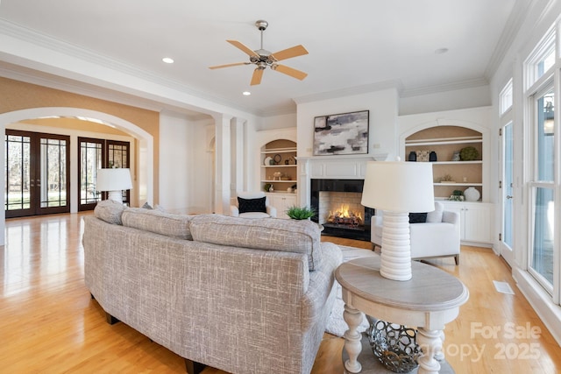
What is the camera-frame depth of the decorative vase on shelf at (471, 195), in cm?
466.8
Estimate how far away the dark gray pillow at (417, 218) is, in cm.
370.1
